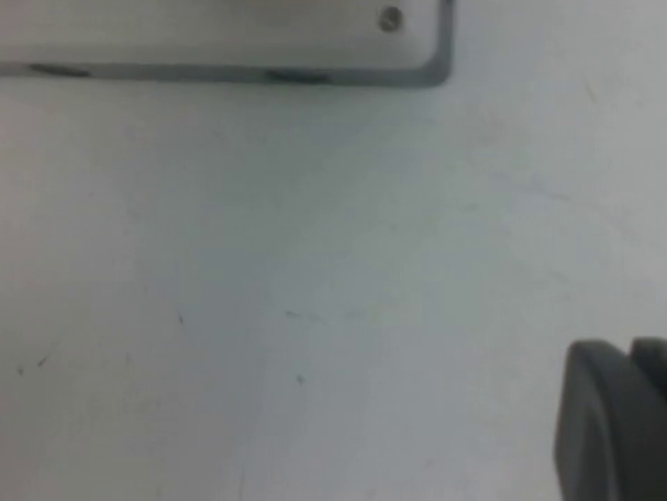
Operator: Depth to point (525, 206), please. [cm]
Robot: Somewhere near 29.8 centimetres.
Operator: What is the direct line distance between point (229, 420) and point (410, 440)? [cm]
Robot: It's about 7.3 centimetres.
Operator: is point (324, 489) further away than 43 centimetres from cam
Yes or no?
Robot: No.
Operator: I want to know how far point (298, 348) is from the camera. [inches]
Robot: It's about 12.7 inches away.
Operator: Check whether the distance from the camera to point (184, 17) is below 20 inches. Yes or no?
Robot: Yes.
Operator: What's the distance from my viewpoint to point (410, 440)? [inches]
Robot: 12.1 inches, roughly.
